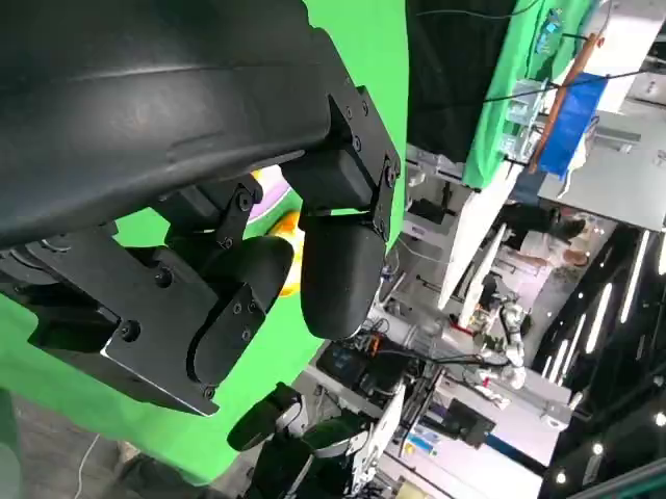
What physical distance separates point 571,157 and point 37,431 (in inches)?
63.27

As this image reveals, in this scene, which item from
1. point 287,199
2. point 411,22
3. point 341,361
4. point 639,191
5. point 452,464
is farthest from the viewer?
point 452,464

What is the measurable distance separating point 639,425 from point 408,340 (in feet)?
7.534

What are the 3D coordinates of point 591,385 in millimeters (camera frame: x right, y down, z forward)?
(2577, 1373, 4132)

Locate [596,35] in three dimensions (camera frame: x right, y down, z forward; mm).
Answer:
(665, -558, 1043)

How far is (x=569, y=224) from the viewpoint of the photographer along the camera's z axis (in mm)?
2946

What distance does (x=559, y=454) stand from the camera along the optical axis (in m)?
3.977

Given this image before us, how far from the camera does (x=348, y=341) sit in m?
2.871

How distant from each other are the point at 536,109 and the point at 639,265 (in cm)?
455.4

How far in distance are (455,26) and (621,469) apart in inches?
154.23

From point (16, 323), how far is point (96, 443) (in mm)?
1348

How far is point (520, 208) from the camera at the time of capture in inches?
122.92

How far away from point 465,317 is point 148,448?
2661mm

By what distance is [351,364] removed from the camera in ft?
8.770

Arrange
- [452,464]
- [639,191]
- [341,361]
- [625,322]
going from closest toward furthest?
[639,191] < [341,361] < [452,464] < [625,322]

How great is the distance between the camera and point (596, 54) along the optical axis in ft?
5.185

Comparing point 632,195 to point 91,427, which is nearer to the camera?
point 91,427

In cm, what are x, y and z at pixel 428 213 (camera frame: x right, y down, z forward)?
(66.8, -28.1, 306.6)

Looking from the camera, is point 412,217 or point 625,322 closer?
point 412,217

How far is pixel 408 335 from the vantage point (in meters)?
2.739

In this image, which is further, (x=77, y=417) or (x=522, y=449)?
(x=522, y=449)

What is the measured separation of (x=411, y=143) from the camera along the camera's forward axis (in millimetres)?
1122

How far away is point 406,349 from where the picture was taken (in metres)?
2.781
